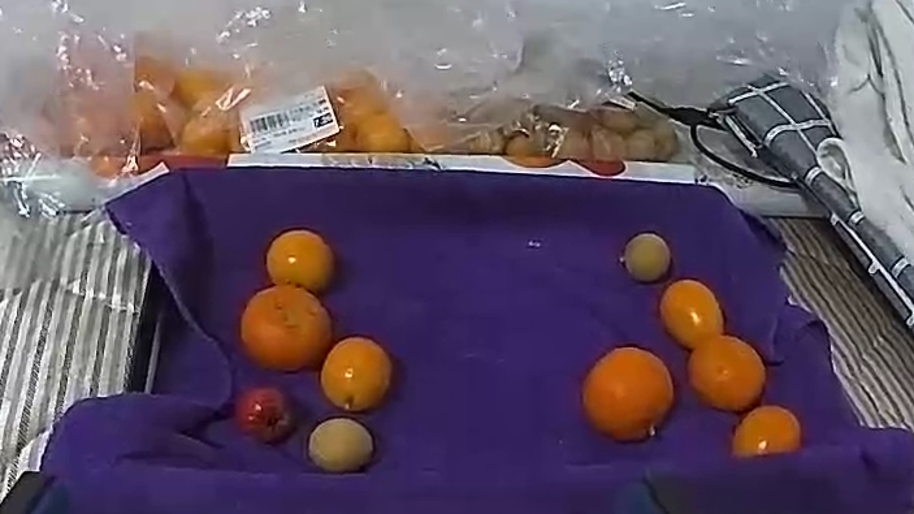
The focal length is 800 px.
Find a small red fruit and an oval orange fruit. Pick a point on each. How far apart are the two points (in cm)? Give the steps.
Small red fruit: at (264, 414), depth ≈ 32.5 cm
Oval orange fruit: at (624, 397), depth ≈ 32.6 cm
Gap across the image ≈ 15.3 cm
Depth gap = 32.6 − 32.5 = 0.1 cm
Total distance = √(gap across the image² + depth gap²) = √(15.3² + 0.1²) = 15.3 cm
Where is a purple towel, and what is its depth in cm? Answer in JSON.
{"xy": [494, 285], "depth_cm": 42.0}
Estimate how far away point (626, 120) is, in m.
0.519
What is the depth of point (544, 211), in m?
0.447
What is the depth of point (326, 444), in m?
0.317
